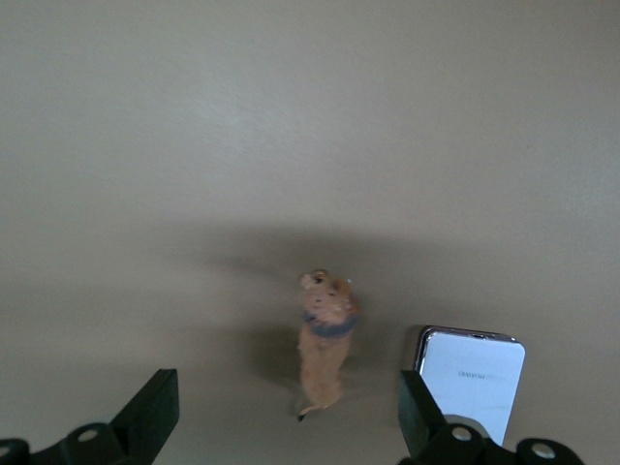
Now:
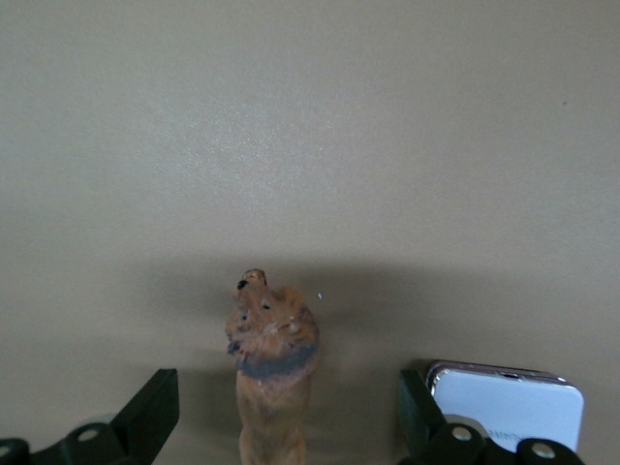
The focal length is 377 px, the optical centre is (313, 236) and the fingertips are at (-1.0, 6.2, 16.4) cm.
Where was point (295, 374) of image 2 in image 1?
[347, 333]
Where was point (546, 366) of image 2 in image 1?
[503, 329]
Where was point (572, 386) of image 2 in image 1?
[519, 343]
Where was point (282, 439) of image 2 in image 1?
[332, 373]
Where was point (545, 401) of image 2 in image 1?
[500, 353]
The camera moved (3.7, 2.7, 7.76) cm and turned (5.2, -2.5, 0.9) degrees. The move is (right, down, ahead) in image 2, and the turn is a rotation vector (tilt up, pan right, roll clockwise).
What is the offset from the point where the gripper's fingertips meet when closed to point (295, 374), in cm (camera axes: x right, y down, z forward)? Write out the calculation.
Match in image 1: (347, 333)
Lens distortion: small
Corrected for the turn = (347, 333) rotated by (-5.2, 2.5, -0.9) degrees = (367, 370)
Shift in x = 367 − 295 = 72 px
Pixels from centre = 367 − 313 = 54 px
Depth = (focal length × move right − pixels from centre × move ahead) / shift = (377 × 3.7 − 54 × 7.76) / 72 = (1394.9 − 419.04) / 72 = 975.86 / 72 = 13.6 cm
Right of the camera = (x − centre x) × depth / focal length = (295 − 313) × 13.6 / 377 = -0.6 cm
Down from the camera = (y − centre y) × depth / focal length = (374 − 236) × 13.6 / 377 = 5.0 cm
From the fingertips = (right, down, depth) − fingertips = (-0.6, 5.0, 13.6) − (-1.0, 6.2, 16.4) = (0.4, -1.2, -2.8) cm
Between the fingers? maybe
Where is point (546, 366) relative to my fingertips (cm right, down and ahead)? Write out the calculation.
Match in image 1: (503, 329)
Lens distortion: small, but the shift is too small to rely on once the turn is undone
Estimated depth ≈ 20.2 cm
Right of the camera ≈ 12.7 cm
Down from the camera ≈ 7.1 cm
From the fingertips = (right, down, depth) − fingertips = (12.7, 7.1, 20.2) − (-1.0, 6.2, 16.4) = (13.7, 0.9, 3.8) cm
Between the fingers? no
